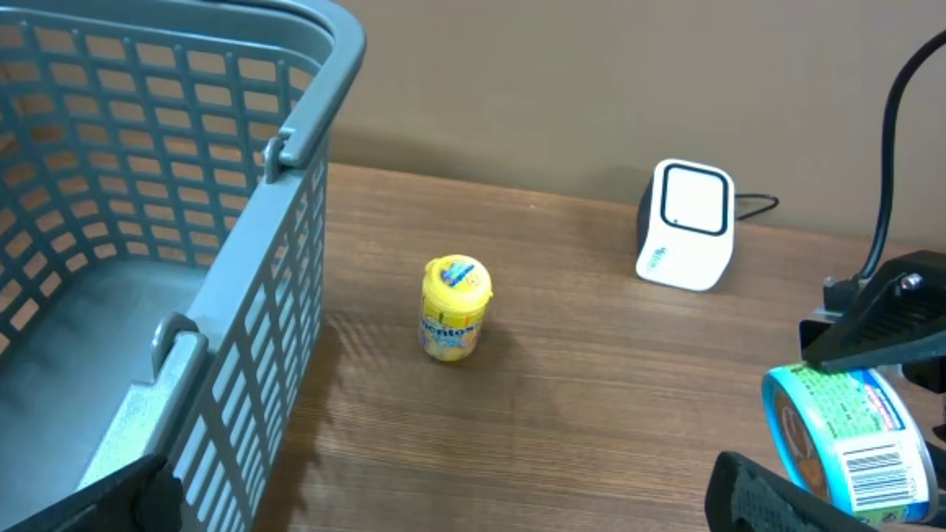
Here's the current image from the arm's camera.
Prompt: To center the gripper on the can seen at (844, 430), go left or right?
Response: right

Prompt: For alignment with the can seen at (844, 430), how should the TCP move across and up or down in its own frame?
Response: You'd move 16.3 cm to the right and 7.0 cm down.

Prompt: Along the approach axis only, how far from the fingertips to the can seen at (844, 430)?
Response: Still 9.6 cm.

